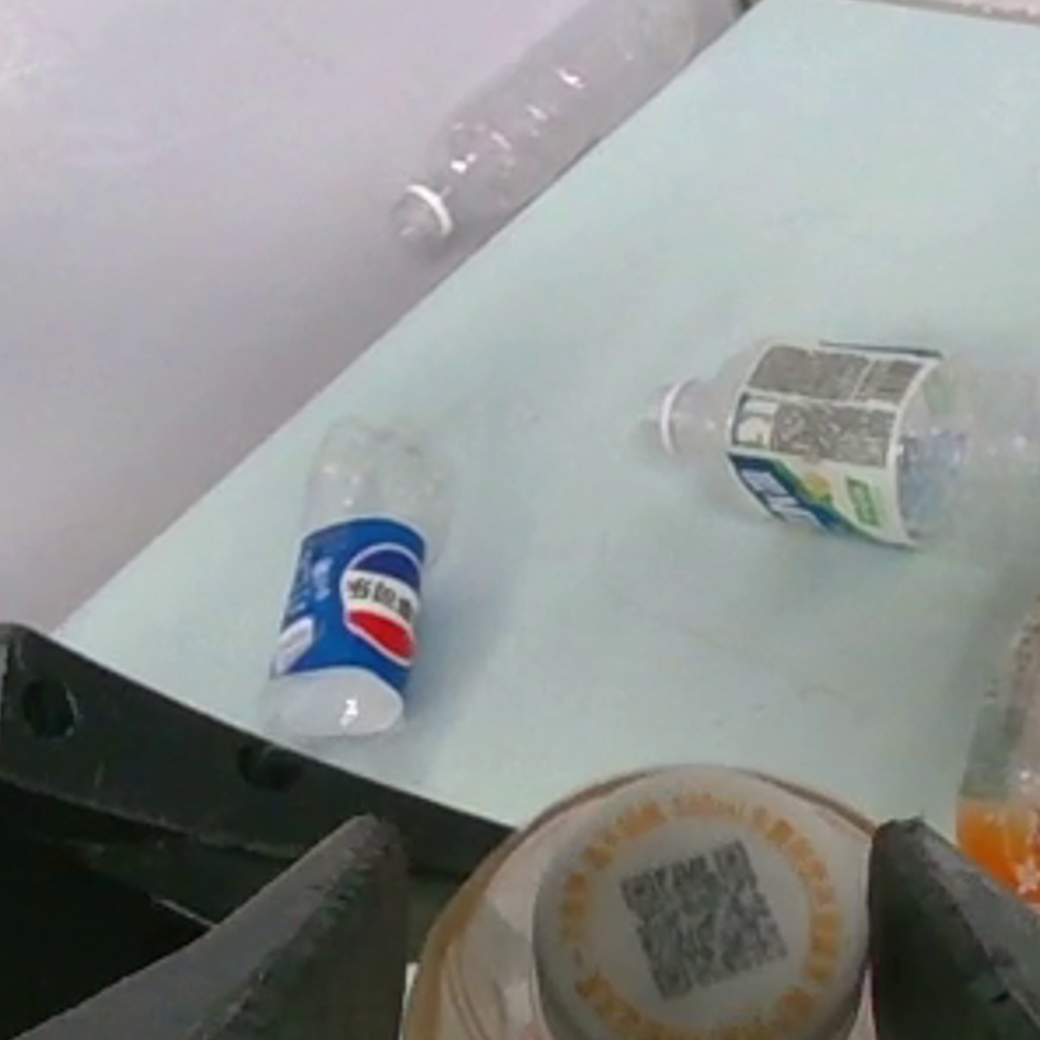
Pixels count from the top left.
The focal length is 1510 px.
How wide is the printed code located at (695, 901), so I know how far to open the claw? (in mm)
approx. 11 mm
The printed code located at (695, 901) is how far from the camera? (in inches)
approx. 5.0 in
